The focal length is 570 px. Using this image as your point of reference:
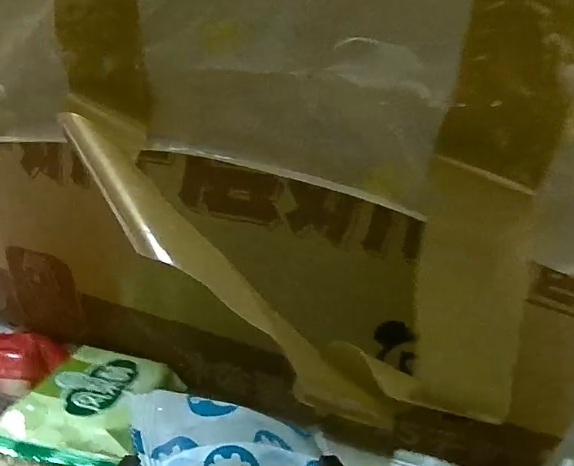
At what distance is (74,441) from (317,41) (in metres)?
0.136

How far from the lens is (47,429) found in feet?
0.541

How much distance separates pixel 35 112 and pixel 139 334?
9.4cm

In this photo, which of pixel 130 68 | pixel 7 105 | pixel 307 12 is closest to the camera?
pixel 307 12

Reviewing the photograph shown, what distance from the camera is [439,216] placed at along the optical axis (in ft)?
0.448

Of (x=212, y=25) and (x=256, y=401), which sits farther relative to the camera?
(x=256, y=401)

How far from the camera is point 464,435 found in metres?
0.188

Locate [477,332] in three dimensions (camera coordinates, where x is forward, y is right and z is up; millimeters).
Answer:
(123, 43, -21)

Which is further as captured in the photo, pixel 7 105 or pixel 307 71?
pixel 7 105

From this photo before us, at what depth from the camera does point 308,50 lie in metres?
0.138

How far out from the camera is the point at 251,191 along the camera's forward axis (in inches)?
6.49

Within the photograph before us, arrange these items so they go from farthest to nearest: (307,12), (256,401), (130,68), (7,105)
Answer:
(256,401) > (7,105) > (130,68) > (307,12)

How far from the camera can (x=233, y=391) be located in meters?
0.214

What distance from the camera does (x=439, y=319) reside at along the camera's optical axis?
12.2 centimetres

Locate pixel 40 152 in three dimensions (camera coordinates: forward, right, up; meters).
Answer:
(0.182, -0.082, 0.030)

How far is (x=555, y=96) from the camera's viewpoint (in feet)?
0.408

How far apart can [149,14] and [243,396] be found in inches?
5.57

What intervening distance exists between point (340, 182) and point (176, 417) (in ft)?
0.245

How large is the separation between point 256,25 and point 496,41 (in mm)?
58

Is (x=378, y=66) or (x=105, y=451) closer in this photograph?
(x=378, y=66)

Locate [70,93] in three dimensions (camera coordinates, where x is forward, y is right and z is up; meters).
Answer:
(0.166, -0.065, 0.045)

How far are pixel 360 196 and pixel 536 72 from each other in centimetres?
5.8

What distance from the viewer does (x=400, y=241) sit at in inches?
6.21
